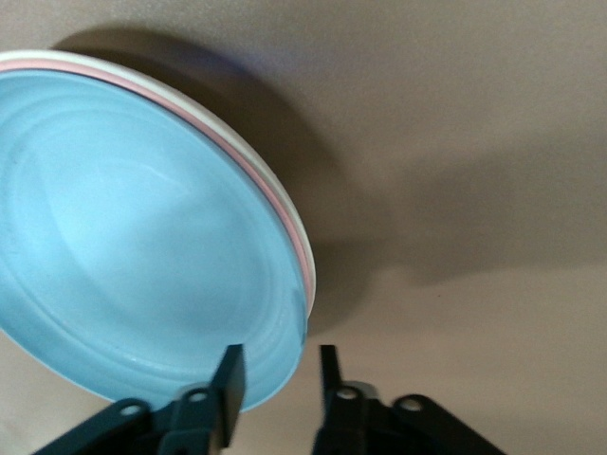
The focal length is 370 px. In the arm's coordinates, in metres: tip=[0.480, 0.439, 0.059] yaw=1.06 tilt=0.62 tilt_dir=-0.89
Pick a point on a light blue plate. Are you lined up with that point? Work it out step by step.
Light blue plate: pixel (148, 258)
Spot straight below the gripper: (292, 329)
Gap right in the image ≈ -0.089 m
Gap up in the image ≈ 0.007 m
Image right, in the arm's axes = (cos(yaw), sin(yaw)) = (cos(1.06), sin(1.06)) = (0.489, 0.872)
Image up, in the arm's axes = (-sin(yaw), cos(yaw)) = (-0.872, 0.489)
Move = gap right × image right + gap up × image up = -0.089 × (0.489, 0.872) + 0.007 × (-0.872, 0.489) = (-0.050, -0.074) m
New position = tip + move = (0.480, 0.439) + (-0.050, -0.074) = (0.430, 0.365) m
Length of the move = √((-0.050)² + (-0.074)²) = 0.089 m
Lined up (within 0.02 m)? 0.089 ≥ 0.02, so no
